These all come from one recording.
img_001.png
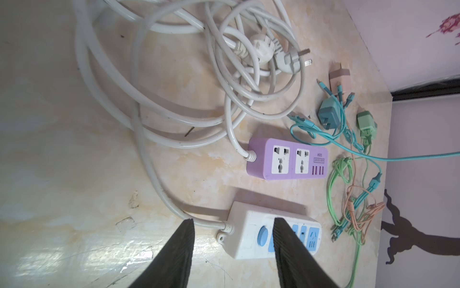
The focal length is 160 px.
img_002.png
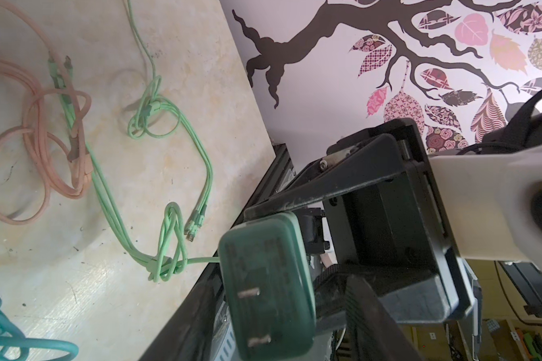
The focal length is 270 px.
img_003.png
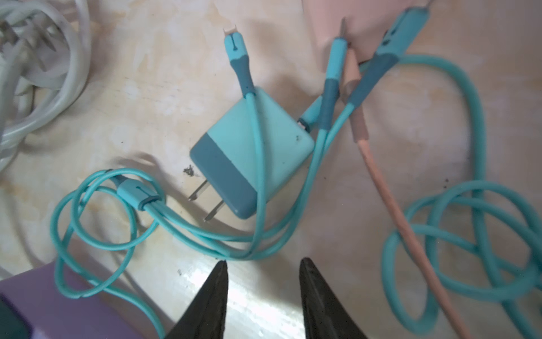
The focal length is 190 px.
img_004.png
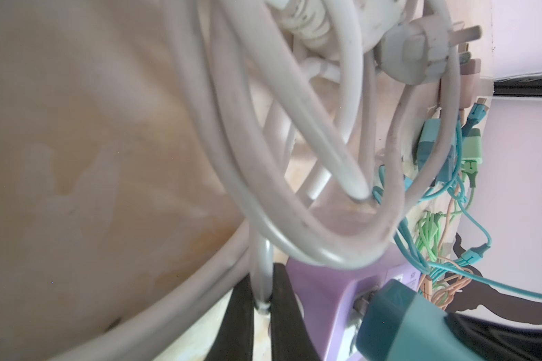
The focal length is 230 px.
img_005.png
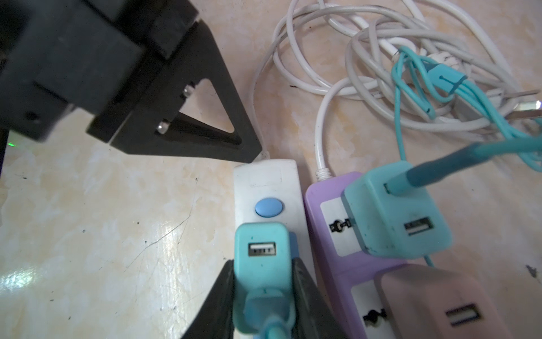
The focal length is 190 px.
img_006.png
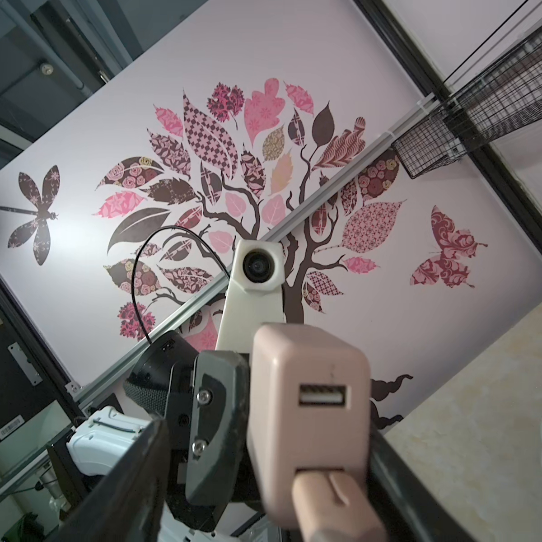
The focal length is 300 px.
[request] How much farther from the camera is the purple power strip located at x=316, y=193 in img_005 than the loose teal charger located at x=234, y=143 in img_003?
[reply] 5 centimeters
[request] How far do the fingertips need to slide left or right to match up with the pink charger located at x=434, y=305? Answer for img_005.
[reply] 7 centimeters to the right
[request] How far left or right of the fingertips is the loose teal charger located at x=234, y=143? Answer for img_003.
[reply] 1 centimeter to the left
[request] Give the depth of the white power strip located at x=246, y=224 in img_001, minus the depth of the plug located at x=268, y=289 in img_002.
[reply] 9 centimeters
